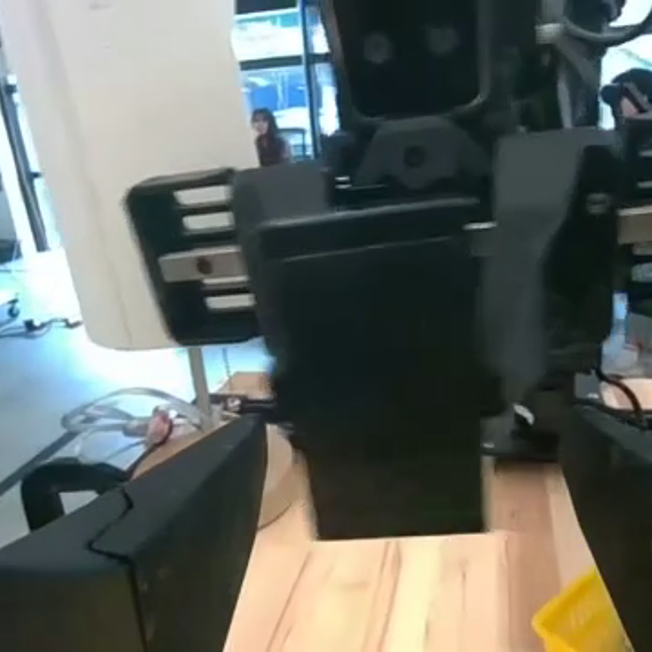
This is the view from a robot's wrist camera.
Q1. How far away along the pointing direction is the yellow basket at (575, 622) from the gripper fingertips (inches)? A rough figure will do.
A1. Around 6 in.

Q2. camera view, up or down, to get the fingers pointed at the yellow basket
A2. Down.

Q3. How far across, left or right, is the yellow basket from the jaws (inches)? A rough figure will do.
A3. Right: 4 in.

